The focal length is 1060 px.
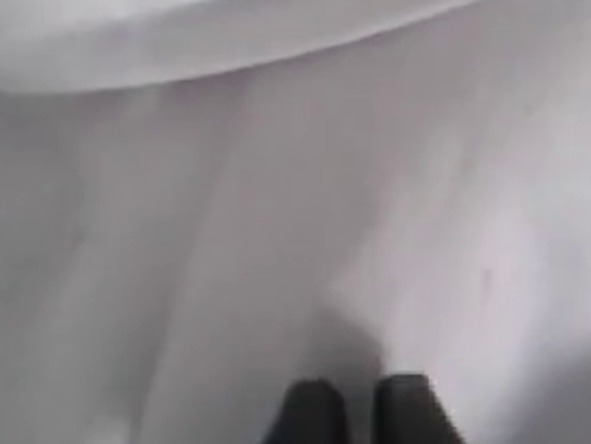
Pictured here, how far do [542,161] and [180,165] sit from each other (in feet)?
0.140

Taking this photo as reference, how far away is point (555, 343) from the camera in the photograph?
0.132 metres

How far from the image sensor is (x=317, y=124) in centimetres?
12.3

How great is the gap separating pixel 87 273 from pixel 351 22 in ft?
0.139

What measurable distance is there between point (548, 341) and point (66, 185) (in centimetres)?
6.1

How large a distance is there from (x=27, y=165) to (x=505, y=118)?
0.055m

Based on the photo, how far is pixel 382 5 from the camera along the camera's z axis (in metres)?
0.117

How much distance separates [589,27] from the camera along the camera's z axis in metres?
0.121

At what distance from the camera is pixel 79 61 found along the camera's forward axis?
11.8cm

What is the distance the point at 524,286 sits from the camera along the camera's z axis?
0.129 m

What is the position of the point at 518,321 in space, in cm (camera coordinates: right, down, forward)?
(2.7, 1.2, 13.0)

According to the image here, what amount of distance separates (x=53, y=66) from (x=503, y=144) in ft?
0.169

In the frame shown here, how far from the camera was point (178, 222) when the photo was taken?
0.127m

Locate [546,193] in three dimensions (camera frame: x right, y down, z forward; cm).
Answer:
(3.0, -0.3, 12.6)

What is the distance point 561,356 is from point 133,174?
57 millimetres

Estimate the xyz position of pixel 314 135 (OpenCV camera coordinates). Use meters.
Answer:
(0.002, -0.010, 0.123)

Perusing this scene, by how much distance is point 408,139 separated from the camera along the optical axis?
0.122 metres

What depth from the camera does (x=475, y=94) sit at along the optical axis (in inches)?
4.80
